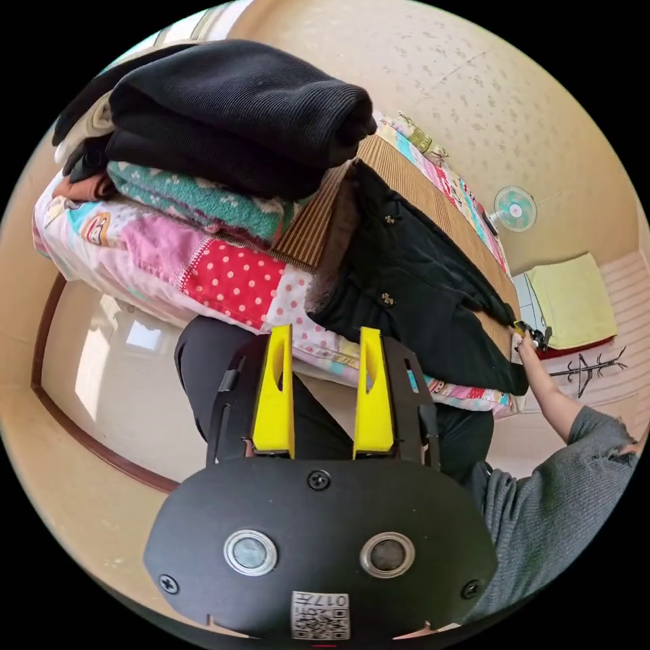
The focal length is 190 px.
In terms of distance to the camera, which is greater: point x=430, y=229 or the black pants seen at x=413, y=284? point x=430, y=229
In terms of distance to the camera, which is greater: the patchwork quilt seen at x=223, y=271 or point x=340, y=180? point x=340, y=180
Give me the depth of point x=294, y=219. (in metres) 0.321 metres
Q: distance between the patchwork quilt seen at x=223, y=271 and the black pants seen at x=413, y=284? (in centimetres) 37.3 centimetres
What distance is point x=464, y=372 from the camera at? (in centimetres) 45.6 centimetres
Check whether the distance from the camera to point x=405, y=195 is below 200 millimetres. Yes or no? no
